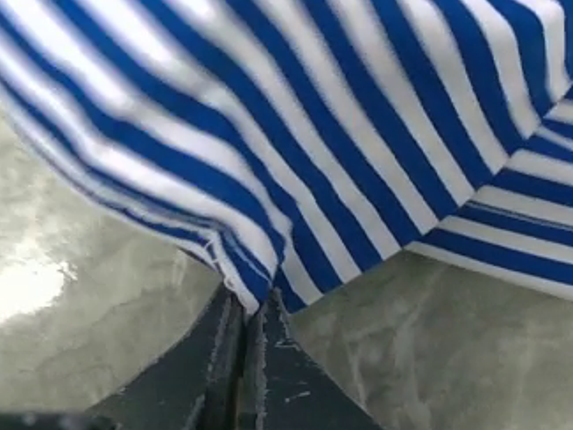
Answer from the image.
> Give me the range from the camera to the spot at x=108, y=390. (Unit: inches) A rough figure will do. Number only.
6
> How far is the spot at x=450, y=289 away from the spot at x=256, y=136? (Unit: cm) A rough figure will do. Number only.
7
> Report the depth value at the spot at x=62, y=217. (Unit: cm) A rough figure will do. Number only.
15
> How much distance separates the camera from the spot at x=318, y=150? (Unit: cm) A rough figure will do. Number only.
14
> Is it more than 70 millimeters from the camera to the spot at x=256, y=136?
Yep.
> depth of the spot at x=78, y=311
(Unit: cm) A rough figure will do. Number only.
16
